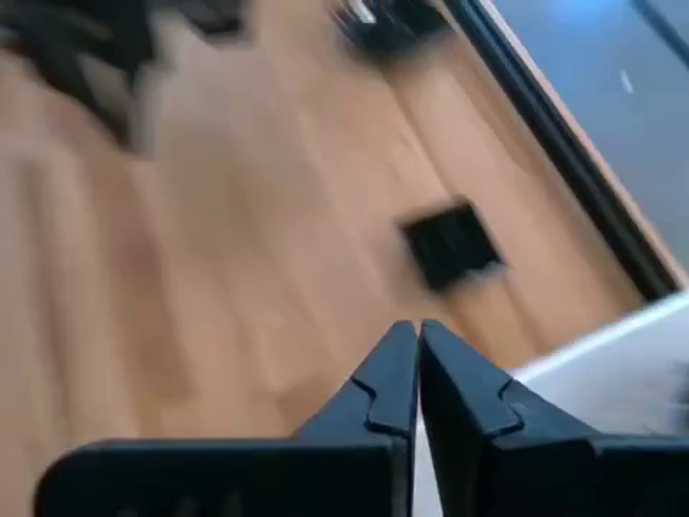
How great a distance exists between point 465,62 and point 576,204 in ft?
0.554

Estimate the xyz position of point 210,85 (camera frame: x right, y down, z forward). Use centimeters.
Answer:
(-11.7, -15.1, 41.4)

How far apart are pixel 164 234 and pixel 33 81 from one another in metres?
0.198

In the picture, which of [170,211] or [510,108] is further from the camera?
[510,108]

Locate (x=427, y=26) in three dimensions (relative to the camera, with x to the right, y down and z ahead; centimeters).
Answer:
(7.6, -21.3, 42.1)

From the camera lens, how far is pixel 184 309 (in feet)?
1.096

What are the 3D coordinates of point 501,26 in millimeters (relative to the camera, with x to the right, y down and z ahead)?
(147, -217, 423)

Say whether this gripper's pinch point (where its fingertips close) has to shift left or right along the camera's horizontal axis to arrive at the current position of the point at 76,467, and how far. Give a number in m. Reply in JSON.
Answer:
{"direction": "left", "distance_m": 0.038}

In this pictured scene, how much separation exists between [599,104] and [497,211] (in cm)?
152.8

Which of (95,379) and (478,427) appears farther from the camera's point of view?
(95,379)

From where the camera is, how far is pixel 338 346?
32.3 centimetres

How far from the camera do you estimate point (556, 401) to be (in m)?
0.159

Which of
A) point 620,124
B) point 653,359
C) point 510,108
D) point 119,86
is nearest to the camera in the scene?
point 653,359

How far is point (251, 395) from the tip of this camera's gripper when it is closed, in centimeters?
22.9

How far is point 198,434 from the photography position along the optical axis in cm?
30.2

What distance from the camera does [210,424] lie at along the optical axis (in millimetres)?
304

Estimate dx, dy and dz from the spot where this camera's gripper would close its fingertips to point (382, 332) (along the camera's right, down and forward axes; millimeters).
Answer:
(9, 33, 219)

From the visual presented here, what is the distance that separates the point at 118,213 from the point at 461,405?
0.357m

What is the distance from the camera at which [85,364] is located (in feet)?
1.050

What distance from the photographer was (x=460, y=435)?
6.9 centimetres

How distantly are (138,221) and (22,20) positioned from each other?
156 millimetres

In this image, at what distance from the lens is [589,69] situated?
1.635 metres

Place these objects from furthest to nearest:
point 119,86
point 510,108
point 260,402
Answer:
point 510,108 → point 260,402 → point 119,86

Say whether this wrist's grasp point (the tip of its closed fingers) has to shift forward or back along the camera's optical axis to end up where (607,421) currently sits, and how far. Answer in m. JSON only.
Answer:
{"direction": "forward", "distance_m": 0.048}

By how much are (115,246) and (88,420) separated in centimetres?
12.2

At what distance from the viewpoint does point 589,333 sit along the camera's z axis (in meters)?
0.324

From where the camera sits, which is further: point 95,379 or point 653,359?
point 95,379
